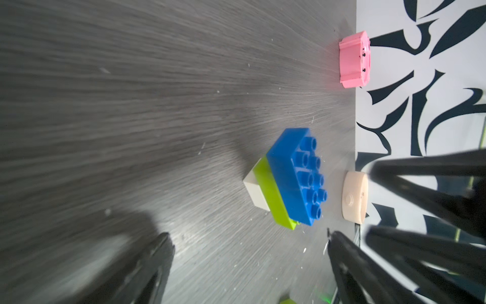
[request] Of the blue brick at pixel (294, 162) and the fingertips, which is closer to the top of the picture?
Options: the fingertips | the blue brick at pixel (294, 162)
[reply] the blue brick at pixel (294, 162)
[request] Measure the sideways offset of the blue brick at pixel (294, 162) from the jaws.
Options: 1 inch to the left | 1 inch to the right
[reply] 1 inch to the right
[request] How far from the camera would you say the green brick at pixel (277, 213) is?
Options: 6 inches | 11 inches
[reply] 6 inches
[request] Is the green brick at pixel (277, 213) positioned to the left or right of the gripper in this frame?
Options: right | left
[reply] right
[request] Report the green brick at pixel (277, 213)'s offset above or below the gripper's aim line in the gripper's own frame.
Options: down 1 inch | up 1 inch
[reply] down 1 inch
